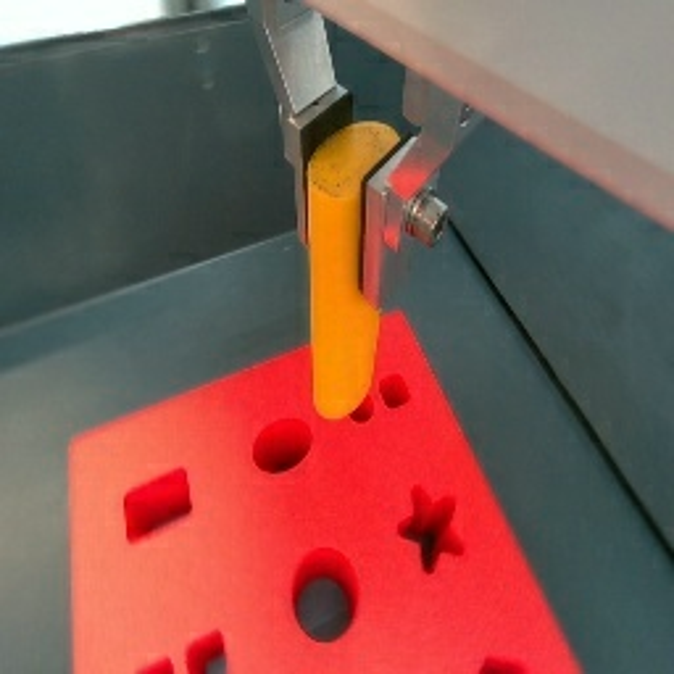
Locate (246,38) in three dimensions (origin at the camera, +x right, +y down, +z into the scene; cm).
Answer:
(-6.5, -17.5, 31.9)

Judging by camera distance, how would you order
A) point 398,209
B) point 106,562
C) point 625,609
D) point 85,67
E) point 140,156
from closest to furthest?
point 398,209 < point 106,562 < point 625,609 < point 85,67 < point 140,156

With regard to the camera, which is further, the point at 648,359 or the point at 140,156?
the point at 140,156

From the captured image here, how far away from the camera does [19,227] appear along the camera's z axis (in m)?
0.309

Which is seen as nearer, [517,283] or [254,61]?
[254,61]

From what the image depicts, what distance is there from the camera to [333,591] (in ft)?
0.806

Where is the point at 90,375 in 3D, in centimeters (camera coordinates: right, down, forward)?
(-18.8, 2.3, 32.2)

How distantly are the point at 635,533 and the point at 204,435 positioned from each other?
0.297 m

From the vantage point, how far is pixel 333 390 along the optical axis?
184 millimetres

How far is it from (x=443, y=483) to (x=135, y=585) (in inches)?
6.82

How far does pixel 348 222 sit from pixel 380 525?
0.150 meters

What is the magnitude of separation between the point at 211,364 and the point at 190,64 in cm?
17.5

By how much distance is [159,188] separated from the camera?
340 mm

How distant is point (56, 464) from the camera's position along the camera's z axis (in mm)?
287

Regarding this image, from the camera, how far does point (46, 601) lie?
24.7 cm

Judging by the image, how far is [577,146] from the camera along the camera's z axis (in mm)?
64

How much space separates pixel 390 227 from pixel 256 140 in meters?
0.272

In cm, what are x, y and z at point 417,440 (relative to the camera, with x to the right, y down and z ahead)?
(5.4, 4.8, 25.4)

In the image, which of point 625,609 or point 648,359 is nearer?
point 625,609

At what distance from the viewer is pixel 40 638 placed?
0.238 metres

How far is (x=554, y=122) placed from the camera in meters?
0.065

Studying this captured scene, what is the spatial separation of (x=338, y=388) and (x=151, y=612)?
0.129m

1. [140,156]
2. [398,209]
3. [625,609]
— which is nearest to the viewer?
[398,209]
